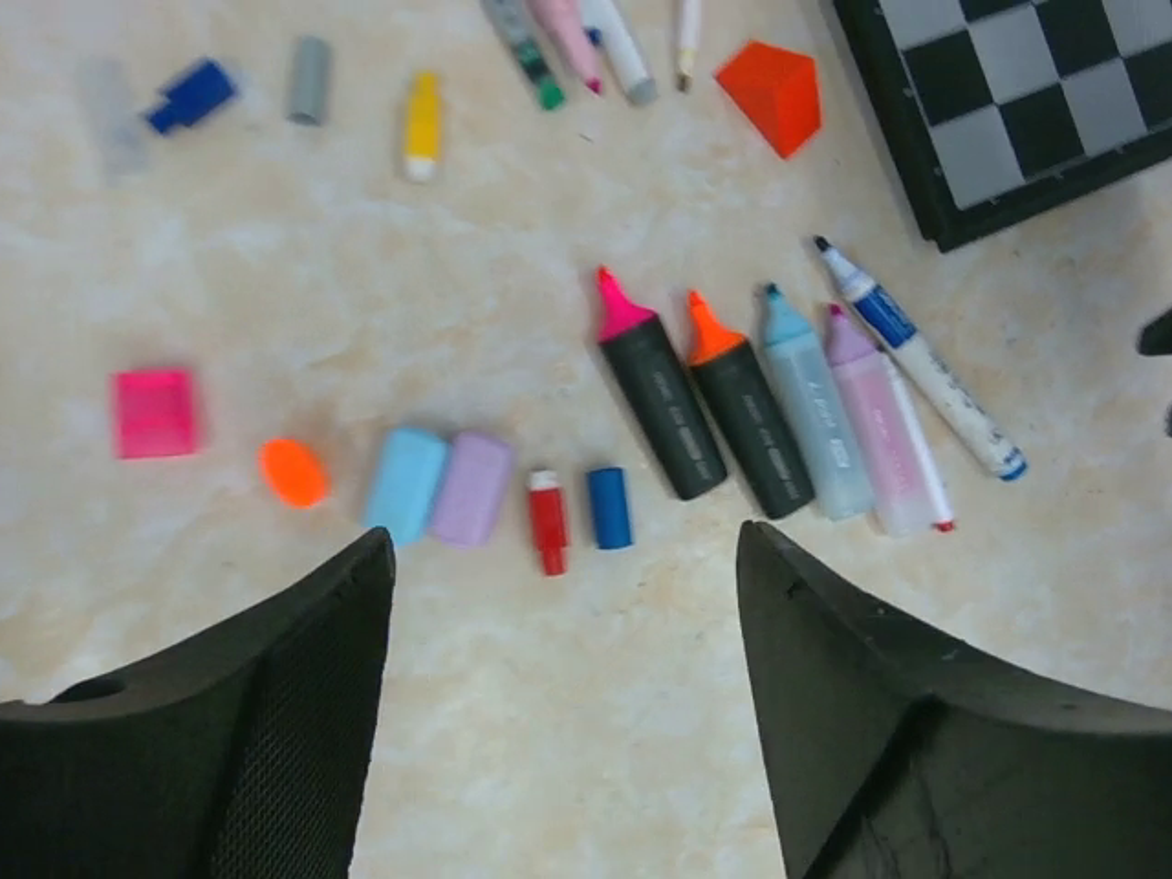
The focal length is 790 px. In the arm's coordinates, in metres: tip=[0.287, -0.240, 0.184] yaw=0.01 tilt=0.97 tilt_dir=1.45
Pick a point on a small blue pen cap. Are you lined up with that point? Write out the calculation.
Small blue pen cap: pixel (605, 480)
Spot straight below the gripper: (493, 524)
Offset right in the image: about 0.044 m
Offset up in the image: about 0.018 m
Image right, in the arm's axes = (cos(yaw), sin(yaw)) = (cos(0.01), sin(0.01)) = (1.000, 0.010)
Image up, in the arm's axes = (-sin(yaw), cos(yaw)) = (-0.010, 1.000)
Move = offset right * image right + offset up * image up = 0.044 * (1.000, 0.010) + 0.018 * (-0.010, 1.000) = (0.044, 0.018) m
Goal = tip + move = (0.287, -0.240) + (0.044, 0.018) = (0.331, -0.222) m
Length of the move = sqrt(0.044^2 + 0.018^2) = 0.048 m
Lined up (within 0.02 m)? 0.048 >= 0.02, so no
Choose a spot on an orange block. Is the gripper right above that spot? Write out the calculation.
Orange block: pixel (766, 77)
Spot straight below the gripper: (493, 524)
Offset right in the image: about 0.109 m
Offset up in the image: about 0.183 m
Image right, in the arm's axes = (cos(yaw), sin(yaw)) = (cos(0.01), sin(0.01)) = (1.000, 0.010)
Image up, in the arm's axes = (-sin(yaw), cos(yaw)) = (-0.010, 1.000)
Move = offset right * image right + offset up * image up = 0.109 * (1.000, 0.010) + 0.183 * (-0.010, 1.000) = (0.107, 0.184) m
Goal = tip + move = (0.287, -0.240) + (0.107, 0.184) = (0.394, -0.056) m
Length of the move = sqrt(0.107^2 + 0.184^2) = 0.213 m
Lined up (within 0.02 m)? 0.213 >= 0.02, so no
